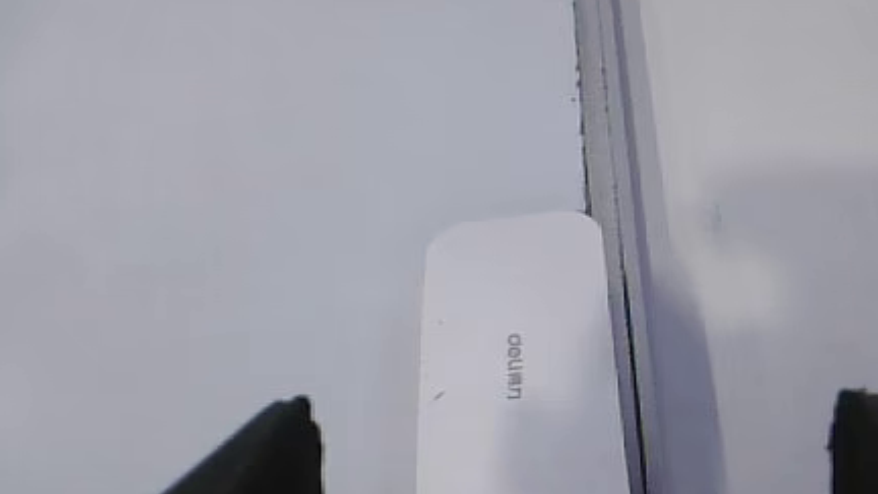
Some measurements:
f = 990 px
| tool tip to the eraser | 17.7 cm. |
